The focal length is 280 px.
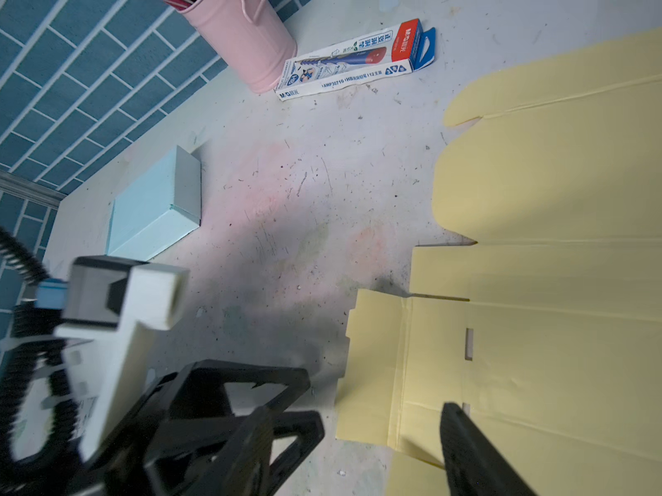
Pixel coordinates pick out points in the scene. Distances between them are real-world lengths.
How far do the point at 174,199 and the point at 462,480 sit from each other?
15.94 inches

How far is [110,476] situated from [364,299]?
15.6 centimetres

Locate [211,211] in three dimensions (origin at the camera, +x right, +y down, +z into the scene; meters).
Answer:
(-0.162, -0.045, 0.400)

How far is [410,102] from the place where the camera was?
277mm

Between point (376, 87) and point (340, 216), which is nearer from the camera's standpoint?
point (340, 216)

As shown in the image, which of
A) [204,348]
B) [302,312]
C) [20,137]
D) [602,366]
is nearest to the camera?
[602,366]

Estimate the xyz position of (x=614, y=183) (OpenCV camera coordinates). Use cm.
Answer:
(18.1, -3.9, 16.7)

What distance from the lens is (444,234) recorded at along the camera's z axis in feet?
0.72

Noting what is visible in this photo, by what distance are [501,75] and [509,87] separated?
0.01 metres

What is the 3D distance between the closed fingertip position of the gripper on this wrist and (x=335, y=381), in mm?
145

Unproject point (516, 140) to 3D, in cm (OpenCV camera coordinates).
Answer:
(14.5, -7.8, 21.1)

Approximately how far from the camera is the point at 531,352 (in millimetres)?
164

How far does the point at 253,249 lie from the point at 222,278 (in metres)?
0.05

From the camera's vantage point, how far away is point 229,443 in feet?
0.25

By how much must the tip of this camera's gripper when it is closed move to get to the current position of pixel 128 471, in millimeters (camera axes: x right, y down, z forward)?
(-99, 43, 41)

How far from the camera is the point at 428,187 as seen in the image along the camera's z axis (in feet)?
0.79

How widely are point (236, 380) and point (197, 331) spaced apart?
0.534 ft

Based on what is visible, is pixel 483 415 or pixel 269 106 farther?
pixel 269 106

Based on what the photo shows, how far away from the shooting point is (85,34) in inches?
19.34

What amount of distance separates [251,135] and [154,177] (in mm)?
153

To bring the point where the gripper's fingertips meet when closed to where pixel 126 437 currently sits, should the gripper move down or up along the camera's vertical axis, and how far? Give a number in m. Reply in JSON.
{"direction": "down", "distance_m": 0.034}

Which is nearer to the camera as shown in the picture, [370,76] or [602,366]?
[602,366]

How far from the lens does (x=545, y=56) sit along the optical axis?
0.722ft

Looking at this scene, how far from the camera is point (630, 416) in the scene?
5.23 inches

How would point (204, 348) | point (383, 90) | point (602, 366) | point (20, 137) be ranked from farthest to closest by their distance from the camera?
1. point (20, 137)
2. point (204, 348)
3. point (383, 90)
4. point (602, 366)

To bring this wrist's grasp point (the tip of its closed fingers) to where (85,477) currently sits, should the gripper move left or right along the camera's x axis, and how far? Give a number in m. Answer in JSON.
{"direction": "left", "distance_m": 0.107}

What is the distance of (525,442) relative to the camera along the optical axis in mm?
152
